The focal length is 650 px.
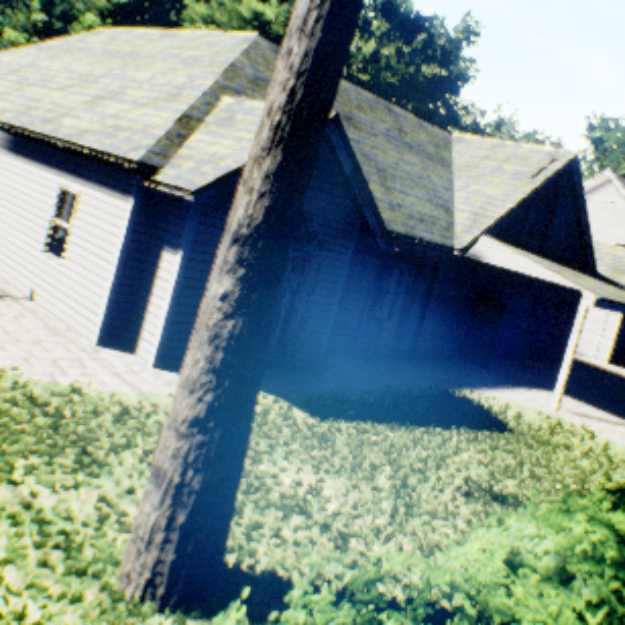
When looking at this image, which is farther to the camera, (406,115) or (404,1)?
(404,1)

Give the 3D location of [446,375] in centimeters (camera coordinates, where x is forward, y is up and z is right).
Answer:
(1793, -171, 379)

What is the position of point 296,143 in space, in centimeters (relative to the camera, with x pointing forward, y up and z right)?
(526, 138, -11)

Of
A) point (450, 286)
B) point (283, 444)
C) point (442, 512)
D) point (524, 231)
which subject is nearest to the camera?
point (442, 512)

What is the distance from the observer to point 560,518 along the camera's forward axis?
493cm

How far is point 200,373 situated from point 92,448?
11.3ft

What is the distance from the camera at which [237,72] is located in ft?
53.2

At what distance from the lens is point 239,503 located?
7.91 meters

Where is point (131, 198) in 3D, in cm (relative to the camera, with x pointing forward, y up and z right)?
(1228, 212, -322)

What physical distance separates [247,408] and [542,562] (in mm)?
2685

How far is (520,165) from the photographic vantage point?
856 inches

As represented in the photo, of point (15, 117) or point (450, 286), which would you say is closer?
point (15, 117)

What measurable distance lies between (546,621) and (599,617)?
15.4 inches

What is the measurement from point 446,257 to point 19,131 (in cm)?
1138

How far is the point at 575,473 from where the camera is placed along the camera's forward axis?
39.1 ft

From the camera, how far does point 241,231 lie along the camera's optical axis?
5423mm

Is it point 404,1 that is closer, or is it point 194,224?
point 194,224

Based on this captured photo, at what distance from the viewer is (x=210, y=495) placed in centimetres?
575

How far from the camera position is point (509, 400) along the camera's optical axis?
16932 millimetres

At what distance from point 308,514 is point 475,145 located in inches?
759

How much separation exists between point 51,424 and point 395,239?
1002 centimetres

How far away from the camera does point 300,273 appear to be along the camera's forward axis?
45.3ft

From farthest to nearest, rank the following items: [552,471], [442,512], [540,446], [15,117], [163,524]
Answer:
[15,117] > [540,446] > [552,471] > [442,512] > [163,524]
